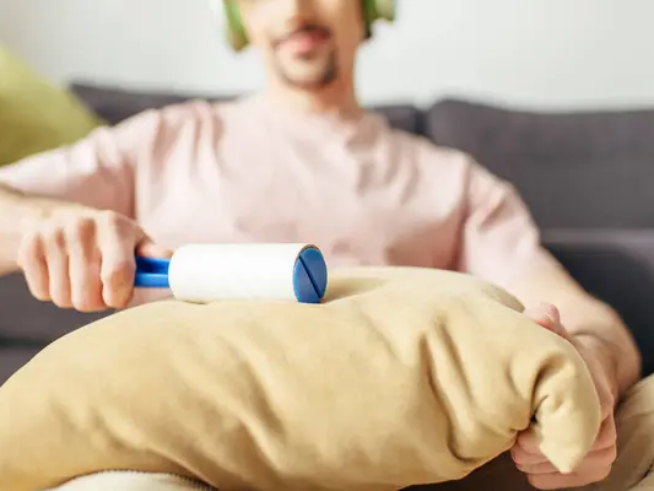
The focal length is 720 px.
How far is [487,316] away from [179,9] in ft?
5.28

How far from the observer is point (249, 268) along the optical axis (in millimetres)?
464

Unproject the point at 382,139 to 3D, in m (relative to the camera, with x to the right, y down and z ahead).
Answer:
(0.08, -0.15, 1.01)

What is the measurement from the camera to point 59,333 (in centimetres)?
106

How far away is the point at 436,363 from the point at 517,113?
125 cm

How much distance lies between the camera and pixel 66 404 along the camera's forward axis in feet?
1.31

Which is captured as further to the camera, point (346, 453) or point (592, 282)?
point (592, 282)

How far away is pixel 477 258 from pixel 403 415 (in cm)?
55

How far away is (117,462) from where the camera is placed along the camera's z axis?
402 millimetres

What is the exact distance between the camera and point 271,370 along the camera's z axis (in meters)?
0.40

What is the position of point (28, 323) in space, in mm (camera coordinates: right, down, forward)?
(-441, 115, 1051)

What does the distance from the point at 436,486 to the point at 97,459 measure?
27 cm

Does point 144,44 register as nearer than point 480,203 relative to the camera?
No

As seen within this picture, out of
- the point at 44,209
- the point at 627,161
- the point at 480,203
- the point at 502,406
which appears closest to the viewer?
the point at 502,406

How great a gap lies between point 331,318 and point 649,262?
2.42 feet

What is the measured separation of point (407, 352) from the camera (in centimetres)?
40

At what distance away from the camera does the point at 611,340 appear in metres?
0.70

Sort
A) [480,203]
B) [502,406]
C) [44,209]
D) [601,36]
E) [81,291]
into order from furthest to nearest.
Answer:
[601,36]
[480,203]
[44,209]
[81,291]
[502,406]

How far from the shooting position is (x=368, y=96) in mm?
1824

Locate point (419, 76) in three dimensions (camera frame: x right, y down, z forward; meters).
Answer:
(0.23, -0.43, 1.82)

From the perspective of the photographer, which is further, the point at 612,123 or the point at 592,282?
the point at 612,123

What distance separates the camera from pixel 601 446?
45 cm

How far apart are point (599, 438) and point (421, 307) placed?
5.8 inches
